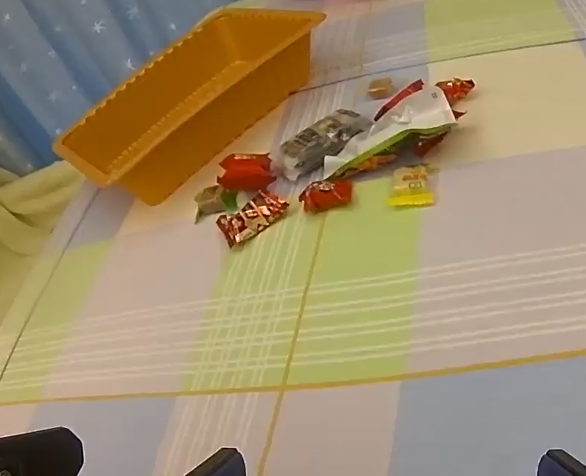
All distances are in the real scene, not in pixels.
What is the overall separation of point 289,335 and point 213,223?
155mm

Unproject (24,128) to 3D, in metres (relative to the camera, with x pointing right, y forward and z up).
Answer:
(-0.719, 1.331, 0.307)

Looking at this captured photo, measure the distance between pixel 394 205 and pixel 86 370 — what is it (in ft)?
0.86

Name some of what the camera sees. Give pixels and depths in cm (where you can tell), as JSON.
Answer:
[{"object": "empty orange tray", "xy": [194, 110], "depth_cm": 47.9}, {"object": "dark packet", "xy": [320, 141], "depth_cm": 43.9}, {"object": "yellow candy", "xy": [412, 185], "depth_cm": 37.2}, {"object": "small brown cube", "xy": [380, 88]}]

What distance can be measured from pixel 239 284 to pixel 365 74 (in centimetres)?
27.1

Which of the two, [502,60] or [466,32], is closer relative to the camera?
[502,60]

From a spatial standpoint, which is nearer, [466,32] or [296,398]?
[296,398]

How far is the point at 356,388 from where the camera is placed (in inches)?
11.36

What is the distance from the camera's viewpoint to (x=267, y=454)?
0.922 ft

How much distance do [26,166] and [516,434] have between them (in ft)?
4.79

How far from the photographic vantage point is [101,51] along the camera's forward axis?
111.5 cm

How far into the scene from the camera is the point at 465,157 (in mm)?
389

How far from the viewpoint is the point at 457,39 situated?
52.9 centimetres

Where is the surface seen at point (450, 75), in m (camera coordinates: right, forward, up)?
(0.138, 0.481, 0.153)

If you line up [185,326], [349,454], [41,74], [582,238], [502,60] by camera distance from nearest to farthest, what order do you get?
[349,454] < [582,238] < [185,326] < [502,60] < [41,74]

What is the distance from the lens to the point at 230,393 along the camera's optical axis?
1.057 feet

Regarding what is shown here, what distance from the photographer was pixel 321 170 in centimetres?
44.7

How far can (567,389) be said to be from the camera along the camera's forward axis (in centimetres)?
23.5
